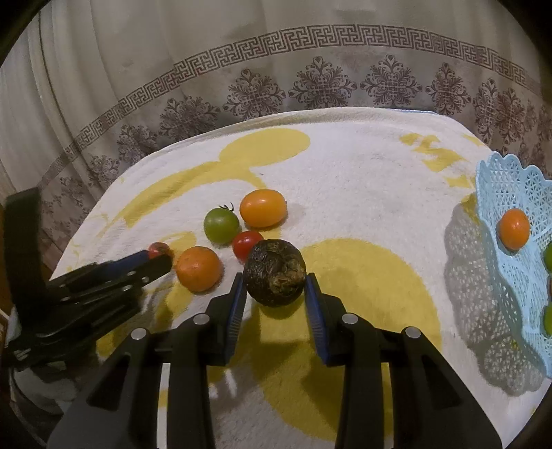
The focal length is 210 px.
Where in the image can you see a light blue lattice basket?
[507, 192]

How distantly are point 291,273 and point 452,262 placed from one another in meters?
0.130

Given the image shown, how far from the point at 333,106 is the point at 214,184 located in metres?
0.324

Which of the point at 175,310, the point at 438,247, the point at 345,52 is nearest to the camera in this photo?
the point at 438,247

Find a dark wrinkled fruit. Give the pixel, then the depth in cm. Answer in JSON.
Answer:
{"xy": [274, 277], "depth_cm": 11.7}

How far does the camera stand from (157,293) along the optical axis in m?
0.180

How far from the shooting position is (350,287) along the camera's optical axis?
5.57 inches

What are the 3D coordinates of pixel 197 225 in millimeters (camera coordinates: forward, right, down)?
(231, -87, -1)

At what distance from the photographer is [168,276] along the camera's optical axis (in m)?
0.191

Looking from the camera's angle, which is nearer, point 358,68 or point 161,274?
point 161,274

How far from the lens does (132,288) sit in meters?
0.116

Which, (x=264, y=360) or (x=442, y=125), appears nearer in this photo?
(x=264, y=360)

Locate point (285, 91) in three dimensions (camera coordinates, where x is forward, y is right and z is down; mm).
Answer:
(387, 24, -286)

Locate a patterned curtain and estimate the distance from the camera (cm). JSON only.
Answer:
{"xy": [276, 76], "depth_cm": 36.2}

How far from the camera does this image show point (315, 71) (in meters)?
0.338

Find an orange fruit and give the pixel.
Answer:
(513, 229)

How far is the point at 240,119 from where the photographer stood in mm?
444

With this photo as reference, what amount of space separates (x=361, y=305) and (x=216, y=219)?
5.54 inches

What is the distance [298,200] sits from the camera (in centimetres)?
21.5

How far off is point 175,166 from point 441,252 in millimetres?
398

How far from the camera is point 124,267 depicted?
0.165 metres
